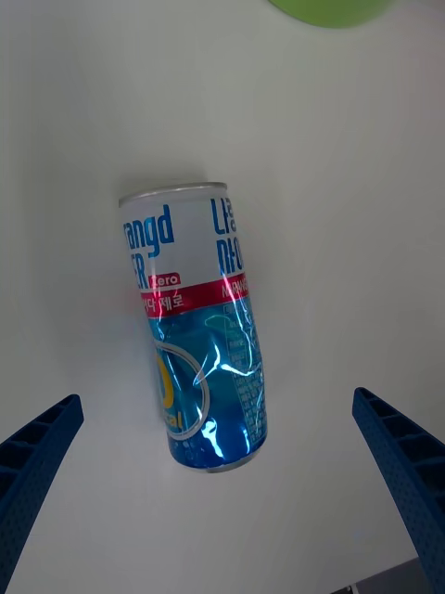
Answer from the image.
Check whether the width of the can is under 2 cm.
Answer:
no
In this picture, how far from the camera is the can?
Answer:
The can sits about 15.9 cm away.
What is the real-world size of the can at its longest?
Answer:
Probably 12.9 cm.
